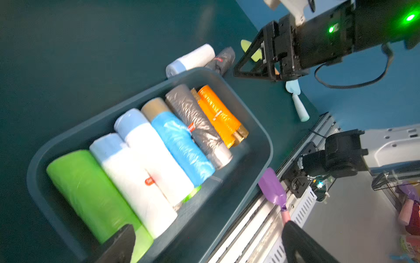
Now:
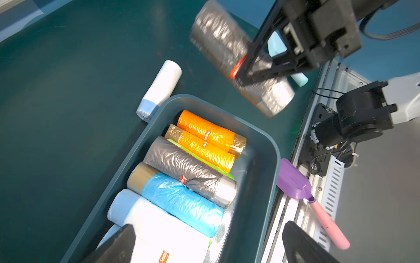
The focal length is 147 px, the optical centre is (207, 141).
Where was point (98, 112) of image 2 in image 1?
[132, 52]
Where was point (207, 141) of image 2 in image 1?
[216, 118]
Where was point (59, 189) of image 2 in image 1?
[70, 92]
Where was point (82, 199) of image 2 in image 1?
[87, 110]
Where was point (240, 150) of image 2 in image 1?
[240, 139]
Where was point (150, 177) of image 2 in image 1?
[165, 110]
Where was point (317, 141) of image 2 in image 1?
[302, 168]
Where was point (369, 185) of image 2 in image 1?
[331, 225]
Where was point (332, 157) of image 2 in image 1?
[309, 187]
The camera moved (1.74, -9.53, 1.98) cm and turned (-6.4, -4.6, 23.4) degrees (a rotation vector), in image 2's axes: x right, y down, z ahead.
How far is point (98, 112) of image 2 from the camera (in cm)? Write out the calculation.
In image 1: (132, 52)
Lens distortion: small, but non-square pixels can throw off triangulation
Depth by eye: about 32.6 cm
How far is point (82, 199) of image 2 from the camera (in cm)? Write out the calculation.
In image 1: (87, 110)
Lens distortion: small, but non-square pixels can throw off triangulation
Depth by eye: about 27.1 cm
